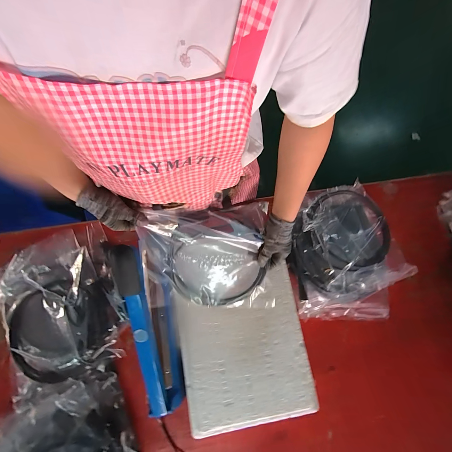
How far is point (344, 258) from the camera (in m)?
0.542
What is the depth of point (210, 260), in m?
0.477
